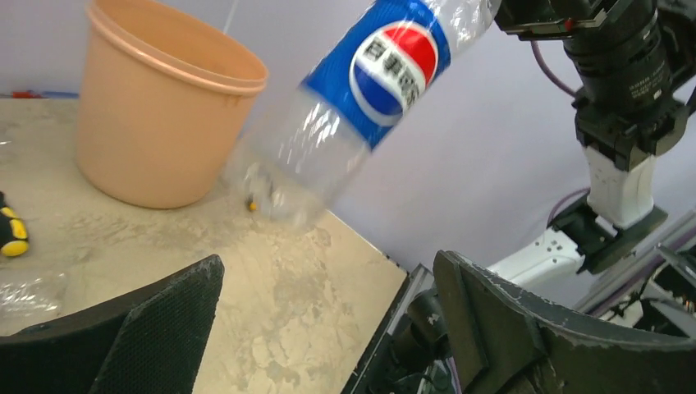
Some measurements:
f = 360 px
Question: How far do I shift left or right to line up with the large bottle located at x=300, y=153?
A: right by 2.1 centimeters B: left by 2.1 centimeters
Answer: B: left by 2.1 centimeters

Question: Give the depth of the large bottle relative to the camera.
A: 80.2 centimeters B: 19.6 centimeters C: 9.7 centimeters D: 39.6 centimeters
Answer: B: 19.6 centimeters

